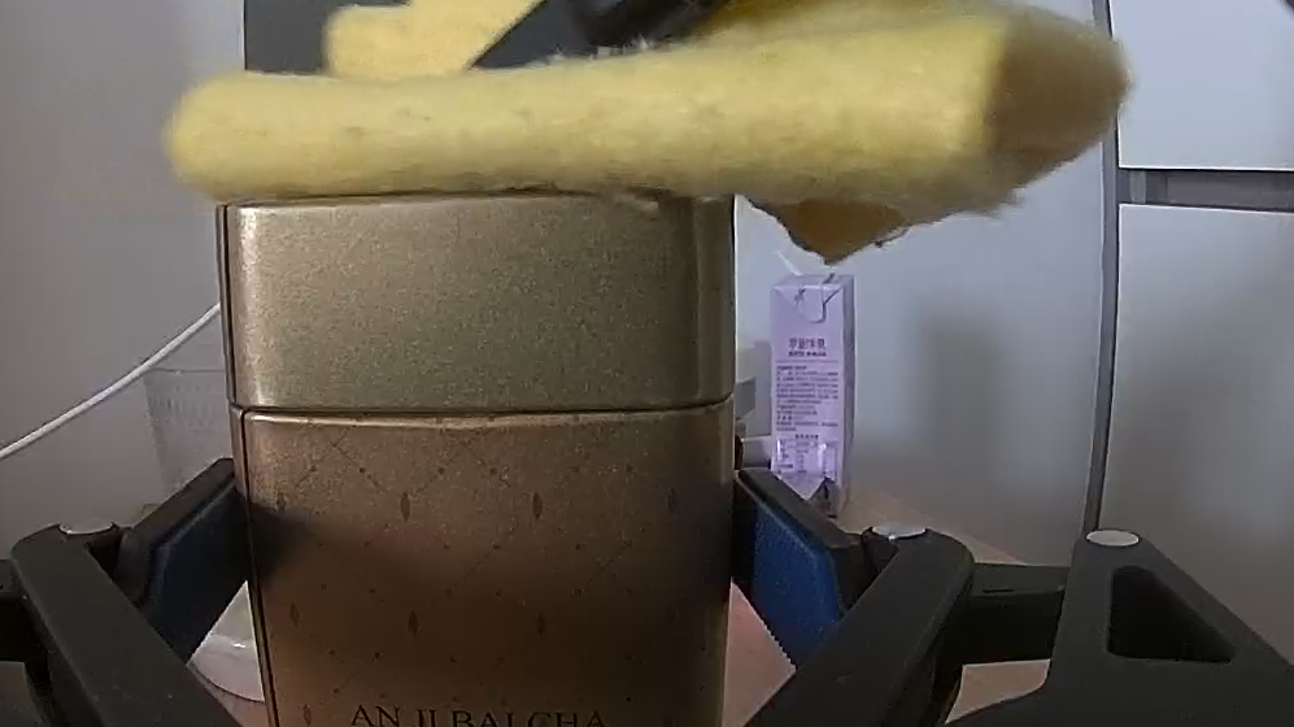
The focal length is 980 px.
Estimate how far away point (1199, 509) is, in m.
0.651
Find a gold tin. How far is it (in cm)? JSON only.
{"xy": [487, 431], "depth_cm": 11.7}
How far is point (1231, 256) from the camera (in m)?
0.635
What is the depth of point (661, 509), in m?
0.118
